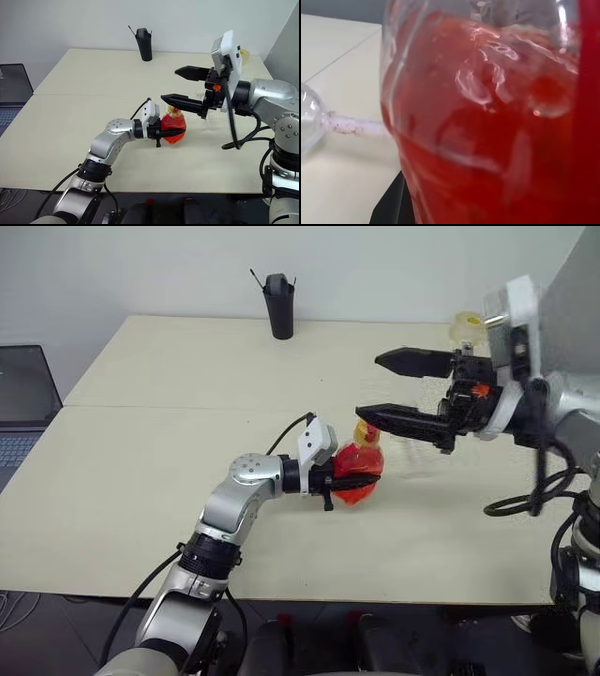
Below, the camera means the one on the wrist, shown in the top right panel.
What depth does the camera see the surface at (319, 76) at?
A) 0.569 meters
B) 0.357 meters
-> B
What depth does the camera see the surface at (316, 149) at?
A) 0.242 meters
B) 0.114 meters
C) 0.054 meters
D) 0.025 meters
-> A
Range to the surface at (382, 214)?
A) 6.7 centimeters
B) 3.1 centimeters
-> A
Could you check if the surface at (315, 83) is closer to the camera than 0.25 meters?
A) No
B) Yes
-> A
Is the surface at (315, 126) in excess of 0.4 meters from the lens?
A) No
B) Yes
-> A
